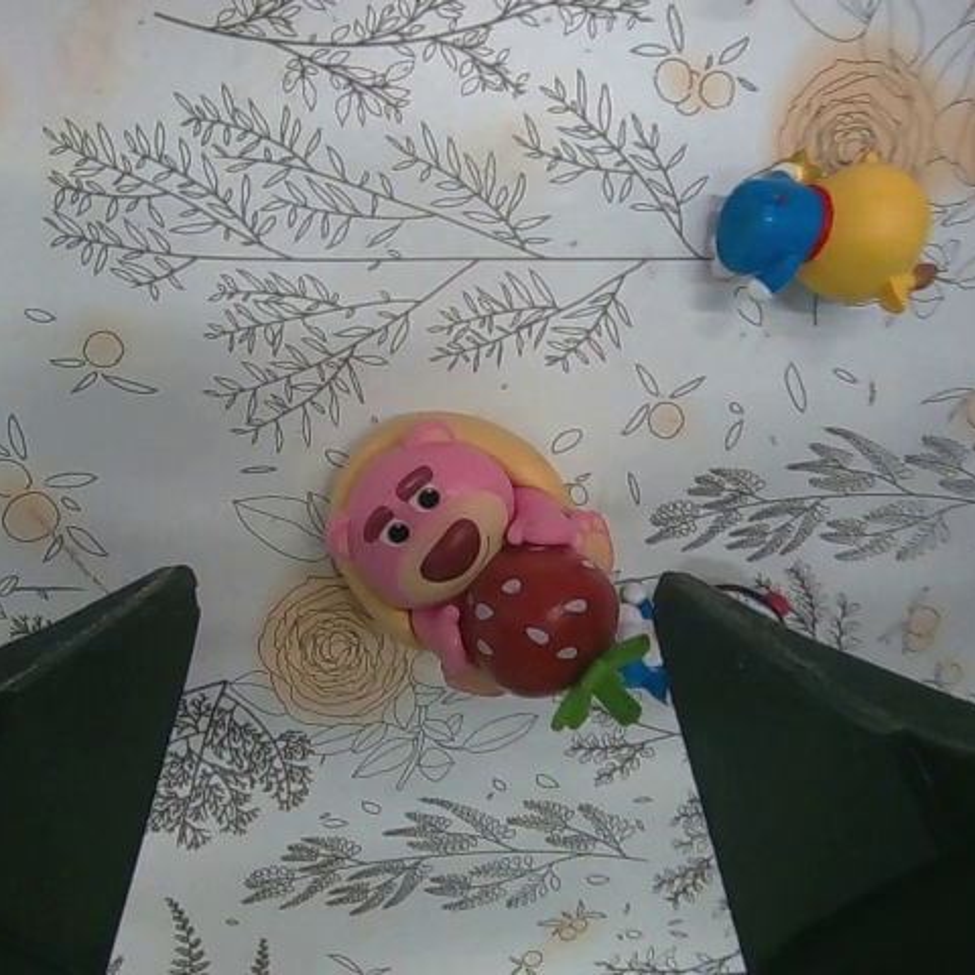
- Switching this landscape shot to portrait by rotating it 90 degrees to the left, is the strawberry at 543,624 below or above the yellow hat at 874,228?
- Below.
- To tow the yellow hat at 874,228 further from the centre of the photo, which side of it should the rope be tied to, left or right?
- Right.
